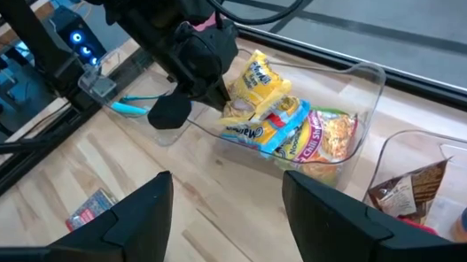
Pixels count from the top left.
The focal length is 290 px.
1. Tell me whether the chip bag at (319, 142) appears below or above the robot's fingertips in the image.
above
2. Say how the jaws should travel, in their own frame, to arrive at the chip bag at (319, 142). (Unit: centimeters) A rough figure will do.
right by 15; down by 9; forward by 28
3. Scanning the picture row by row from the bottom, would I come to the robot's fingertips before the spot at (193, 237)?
no
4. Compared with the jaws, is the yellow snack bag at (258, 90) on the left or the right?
right
